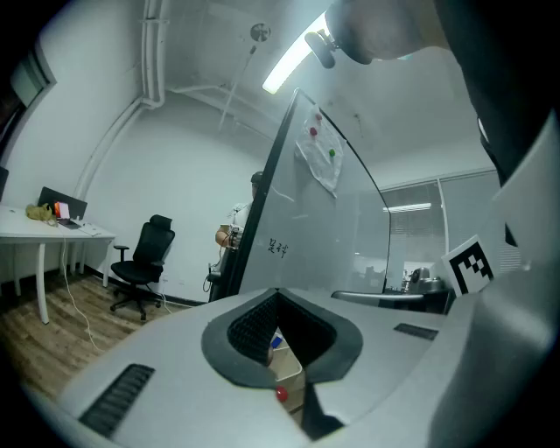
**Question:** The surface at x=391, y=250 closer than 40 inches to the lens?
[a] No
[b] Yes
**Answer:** [a]

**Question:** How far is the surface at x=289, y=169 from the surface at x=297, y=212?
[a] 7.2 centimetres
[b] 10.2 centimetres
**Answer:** [b]

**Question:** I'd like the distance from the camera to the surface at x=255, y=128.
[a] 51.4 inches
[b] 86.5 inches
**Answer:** [b]

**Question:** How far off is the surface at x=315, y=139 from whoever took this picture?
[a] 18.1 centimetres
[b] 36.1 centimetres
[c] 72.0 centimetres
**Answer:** [b]

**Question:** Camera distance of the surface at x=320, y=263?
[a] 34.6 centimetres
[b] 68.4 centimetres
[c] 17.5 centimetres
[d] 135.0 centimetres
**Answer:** [a]

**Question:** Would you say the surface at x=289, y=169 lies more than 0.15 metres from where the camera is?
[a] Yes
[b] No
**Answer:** [a]

